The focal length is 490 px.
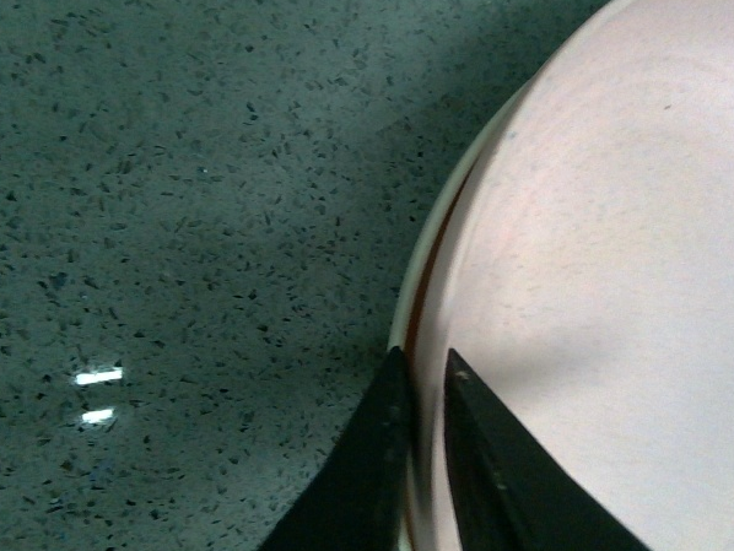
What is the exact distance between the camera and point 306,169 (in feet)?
0.440

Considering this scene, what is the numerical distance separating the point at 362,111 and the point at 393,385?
86 millimetres

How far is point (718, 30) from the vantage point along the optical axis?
0.456ft

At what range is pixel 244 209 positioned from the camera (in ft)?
0.423

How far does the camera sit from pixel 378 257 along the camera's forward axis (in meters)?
0.141

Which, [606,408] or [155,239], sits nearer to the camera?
[155,239]

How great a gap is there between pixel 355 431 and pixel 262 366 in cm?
6.2

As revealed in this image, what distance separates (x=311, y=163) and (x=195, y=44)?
4.1cm

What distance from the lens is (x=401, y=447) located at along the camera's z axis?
73 mm

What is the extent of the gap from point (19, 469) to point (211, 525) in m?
0.047

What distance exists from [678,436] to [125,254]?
178mm

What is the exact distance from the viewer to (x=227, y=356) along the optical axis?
128mm

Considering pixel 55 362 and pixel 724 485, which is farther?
pixel 724 485

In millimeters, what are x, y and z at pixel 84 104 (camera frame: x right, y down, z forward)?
(-67, -40, 116)

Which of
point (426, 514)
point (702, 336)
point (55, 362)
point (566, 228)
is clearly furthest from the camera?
point (702, 336)

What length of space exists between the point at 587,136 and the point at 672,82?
0.034m

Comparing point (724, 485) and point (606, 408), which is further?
point (724, 485)

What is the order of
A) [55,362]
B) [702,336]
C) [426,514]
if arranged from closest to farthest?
[426,514] → [55,362] → [702,336]

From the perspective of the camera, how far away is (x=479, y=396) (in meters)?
0.082

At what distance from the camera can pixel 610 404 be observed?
146 millimetres

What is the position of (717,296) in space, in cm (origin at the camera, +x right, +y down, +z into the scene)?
(11.8, 0.7, 16.2)

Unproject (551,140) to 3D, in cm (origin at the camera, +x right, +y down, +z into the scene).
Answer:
(5.0, -3.6, 13.1)

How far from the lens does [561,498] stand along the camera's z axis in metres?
0.063
